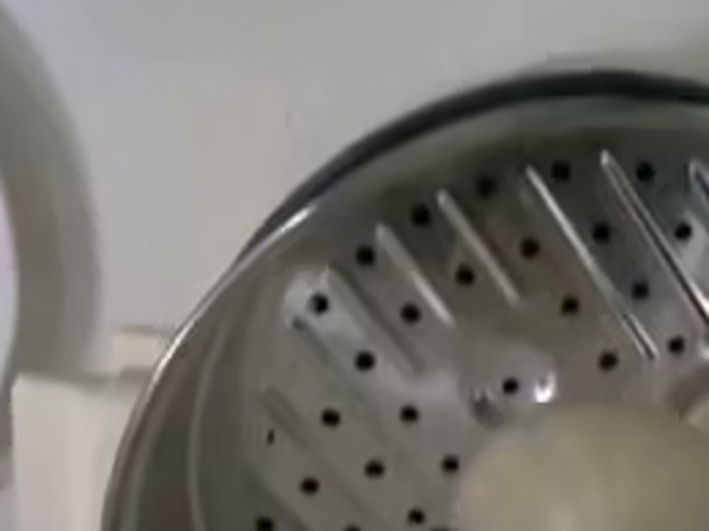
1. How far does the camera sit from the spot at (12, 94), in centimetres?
45.2 centimetres
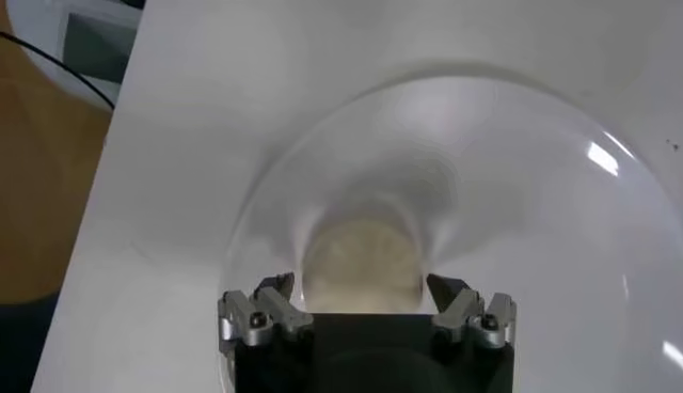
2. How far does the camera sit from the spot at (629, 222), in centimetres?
24.1 centimetres
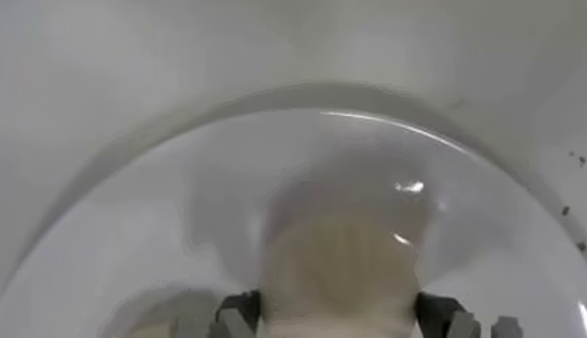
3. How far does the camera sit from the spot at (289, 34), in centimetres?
25.8 centimetres
